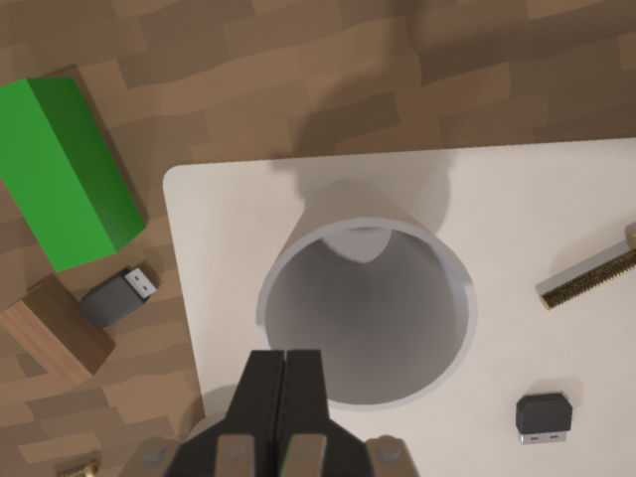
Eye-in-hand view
Input: How far does the block @ (x=63, y=173) lie from the point of view of this shot?
[A] 0.199m
[B] 0.082m
[C] 0.128m
Output: [A]
Input: camera to the plug @ (x=118, y=296) distance pls
[A] 0.151m
[B] 0.250m
Output: [B]
Input: How far are the plug @ (x=118, y=296) and the bolt @ (x=592, y=277) from each other?
[A] 0.130m
[B] 1.028m
[C] 0.517m
[D] 0.260m
Output: [D]
Input: Could you work out the distance between the cup @ (x=369, y=299) and the block @ (x=63, y=173)?
[A] 0.069m
[B] 0.152m
[C] 0.014m
[D] 0.032m
Output: [B]
Input: distance from camera to the cup @ (x=369, y=299)?
[A] 0.217m
[B] 0.306m
Output: [A]
Input: Distance between the point at (x=48, y=311) and the point at (x=404, y=179) please
[A] 0.208m
[B] 0.329m
Output: [A]
Input: The point at (x=580, y=182) is how far from the camera?
[A] 0.234m
[B] 0.459m
Output: [A]
